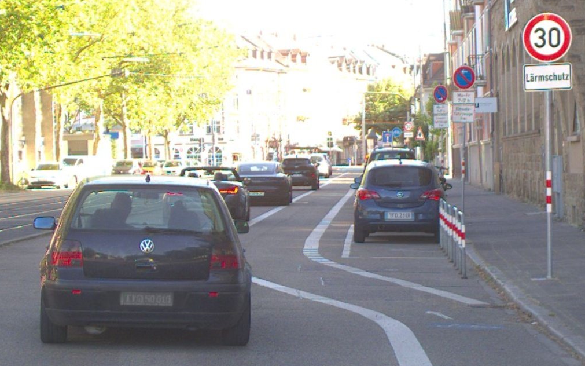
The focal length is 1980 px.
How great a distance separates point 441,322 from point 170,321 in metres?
4.83

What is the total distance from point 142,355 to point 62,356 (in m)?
0.65

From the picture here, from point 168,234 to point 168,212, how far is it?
89.8 inches

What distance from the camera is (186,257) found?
49.7 feet

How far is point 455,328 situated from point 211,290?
4.10m

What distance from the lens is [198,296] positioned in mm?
15160

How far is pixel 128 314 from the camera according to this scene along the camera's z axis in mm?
15033

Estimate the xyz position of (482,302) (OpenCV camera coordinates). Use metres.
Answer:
(2.12, 1.32, 22.11)

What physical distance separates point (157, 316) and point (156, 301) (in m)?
0.12

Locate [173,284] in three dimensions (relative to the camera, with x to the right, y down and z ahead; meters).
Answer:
(-0.91, 0.77, 15.17)

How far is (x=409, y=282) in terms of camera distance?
2506cm

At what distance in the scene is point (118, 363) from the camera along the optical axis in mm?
14901

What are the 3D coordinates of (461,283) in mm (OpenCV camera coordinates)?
(2132, 1258, 25035)

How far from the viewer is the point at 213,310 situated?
15.2m

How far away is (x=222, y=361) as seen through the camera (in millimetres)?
15218

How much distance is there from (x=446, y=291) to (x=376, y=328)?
215 inches

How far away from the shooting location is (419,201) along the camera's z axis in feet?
117

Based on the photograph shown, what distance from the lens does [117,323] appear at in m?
15.1
